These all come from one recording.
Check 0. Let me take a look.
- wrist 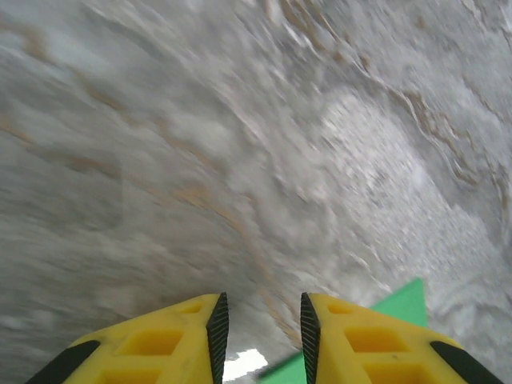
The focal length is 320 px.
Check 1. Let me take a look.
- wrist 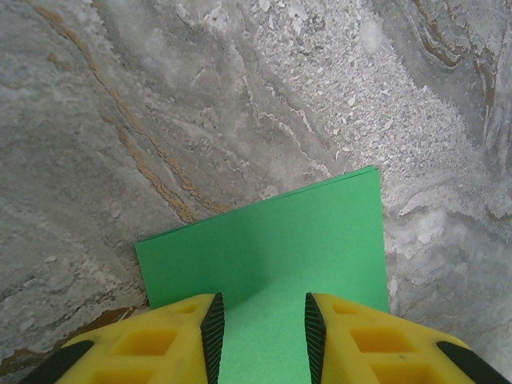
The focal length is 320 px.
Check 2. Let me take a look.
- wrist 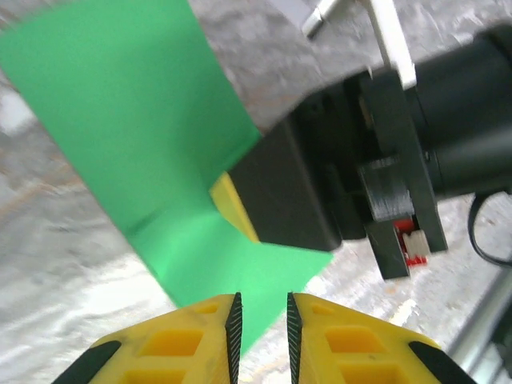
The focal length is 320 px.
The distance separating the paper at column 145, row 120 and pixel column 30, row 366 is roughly 12.1 centimeters.
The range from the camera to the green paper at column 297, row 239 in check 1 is 10.9 centimeters.
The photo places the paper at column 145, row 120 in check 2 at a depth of 16.0 centimeters.
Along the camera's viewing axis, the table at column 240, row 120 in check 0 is 10.0 centimeters out.
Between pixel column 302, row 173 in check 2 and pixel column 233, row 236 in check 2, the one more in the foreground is pixel column 302, row 173 in check 2.
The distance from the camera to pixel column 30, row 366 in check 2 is 13.2 centimeters.
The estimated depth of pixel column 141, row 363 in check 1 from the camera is 5.6 centimeters.
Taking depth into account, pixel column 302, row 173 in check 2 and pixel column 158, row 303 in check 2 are 9.9 centimeters apart.
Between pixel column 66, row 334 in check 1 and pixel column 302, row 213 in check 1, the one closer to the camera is pixel column 66, row 334 in check 1.
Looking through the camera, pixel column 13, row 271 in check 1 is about 6.8 centimeters away.
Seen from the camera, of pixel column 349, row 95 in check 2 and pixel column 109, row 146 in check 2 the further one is pixel column 109, row 146 in check 2.
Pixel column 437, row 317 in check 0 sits 16.1 centimeters from the camera.
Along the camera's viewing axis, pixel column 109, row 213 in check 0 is 8.0 centimeters out.
